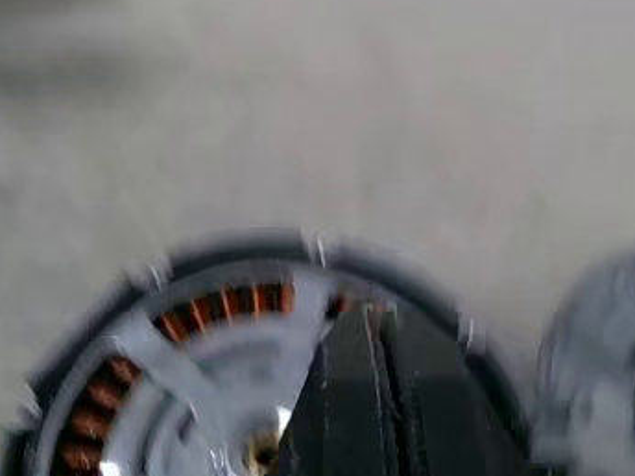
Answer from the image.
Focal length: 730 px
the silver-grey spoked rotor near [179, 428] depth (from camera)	4.5 inches.
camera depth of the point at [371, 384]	3.0 inches.
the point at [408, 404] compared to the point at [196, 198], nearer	The point at [408, 404].
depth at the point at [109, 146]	7.3 inches.
